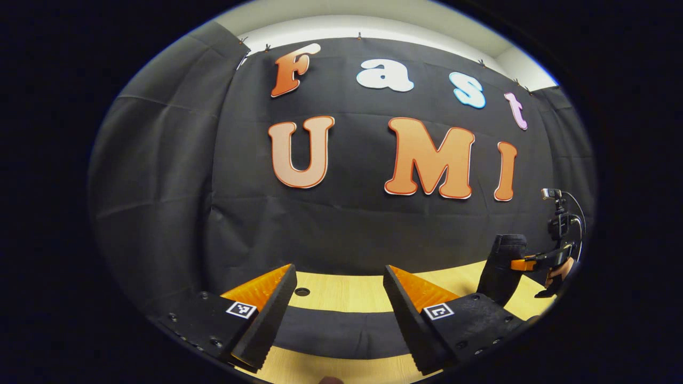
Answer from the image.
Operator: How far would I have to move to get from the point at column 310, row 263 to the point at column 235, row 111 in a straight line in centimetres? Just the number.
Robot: 97.3
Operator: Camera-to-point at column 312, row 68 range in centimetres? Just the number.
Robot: 64.4
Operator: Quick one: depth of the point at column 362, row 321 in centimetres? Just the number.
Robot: 36.9
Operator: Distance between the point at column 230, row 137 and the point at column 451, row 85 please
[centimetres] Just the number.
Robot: 116.1
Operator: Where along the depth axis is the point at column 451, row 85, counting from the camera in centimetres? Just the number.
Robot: 54.2
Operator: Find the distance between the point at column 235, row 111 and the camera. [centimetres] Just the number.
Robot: 67.8
